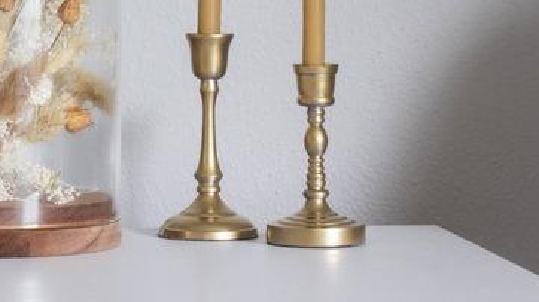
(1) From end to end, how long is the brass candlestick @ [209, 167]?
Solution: 0.12 meters
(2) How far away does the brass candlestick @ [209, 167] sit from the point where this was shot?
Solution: 1.24 meters
